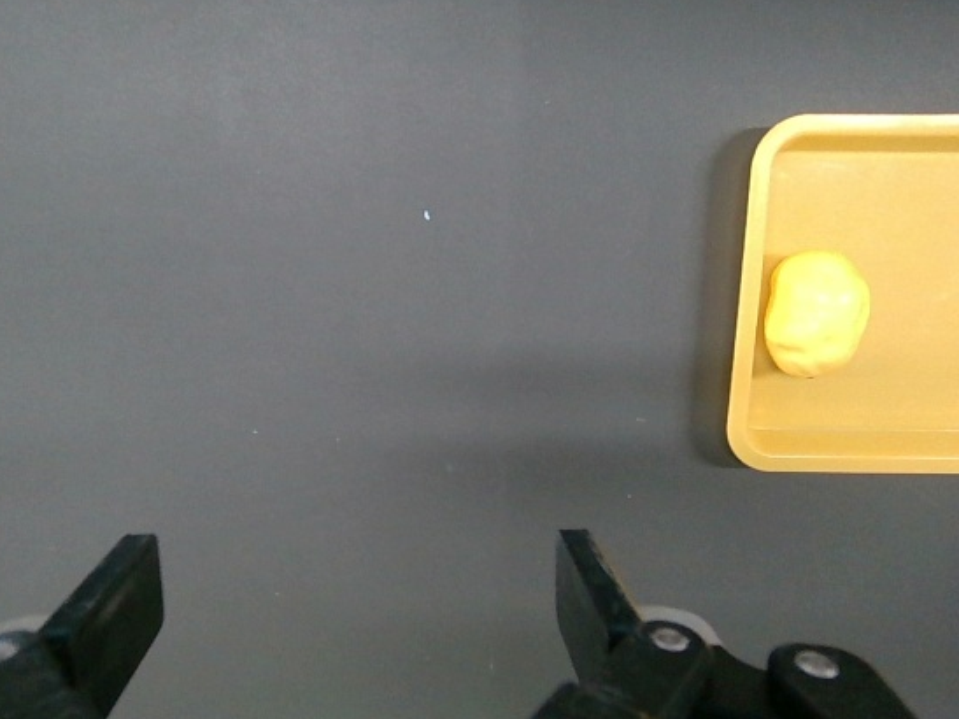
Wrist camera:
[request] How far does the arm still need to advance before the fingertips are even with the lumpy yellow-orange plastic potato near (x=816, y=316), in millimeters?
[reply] 310 mm ahead.
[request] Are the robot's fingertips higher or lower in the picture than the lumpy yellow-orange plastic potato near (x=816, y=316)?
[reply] The robot's fingertips are lower in the picture.
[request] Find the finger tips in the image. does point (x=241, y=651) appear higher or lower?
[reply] In the image, point (x=241, y=651) appears lower than the finger tips.
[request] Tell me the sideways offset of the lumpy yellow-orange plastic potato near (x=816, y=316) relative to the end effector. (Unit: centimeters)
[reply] Maybe 29.7 cm to the right.
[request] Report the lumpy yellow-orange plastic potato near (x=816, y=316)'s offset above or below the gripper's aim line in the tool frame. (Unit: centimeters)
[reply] The gripper should go 3.8 cm up.
